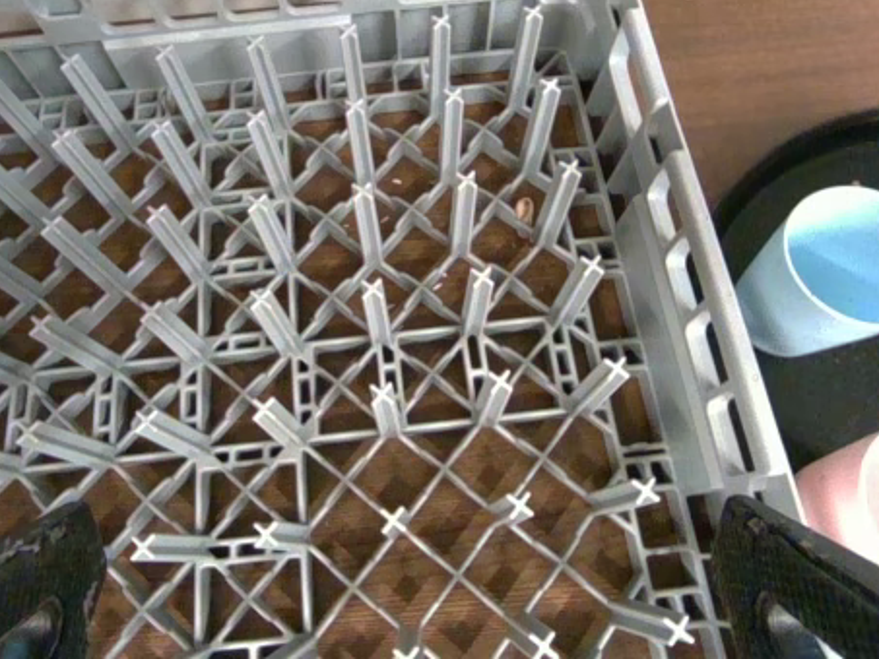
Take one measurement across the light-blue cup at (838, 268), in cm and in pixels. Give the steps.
Real span ≈ 7.6 cm
Endpoints: (816, 192), (859, 339)
Span in pixels = √((859 − 816)² + (339 − 192)²) = 153 px
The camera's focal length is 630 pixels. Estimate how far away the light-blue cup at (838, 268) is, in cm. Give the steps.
Distance = focal length × real span ÷ span in pixels = 630 × 7.6 ÷ 153 = 31.3 cm
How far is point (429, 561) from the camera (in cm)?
33.5
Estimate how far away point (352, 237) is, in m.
0.399
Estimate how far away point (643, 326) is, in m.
0.362
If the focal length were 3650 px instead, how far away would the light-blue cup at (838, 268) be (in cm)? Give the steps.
Distance = focal length × real span ÷ span in pixels = 3650 × 7.6 ÷ 153 = 181.3 cm
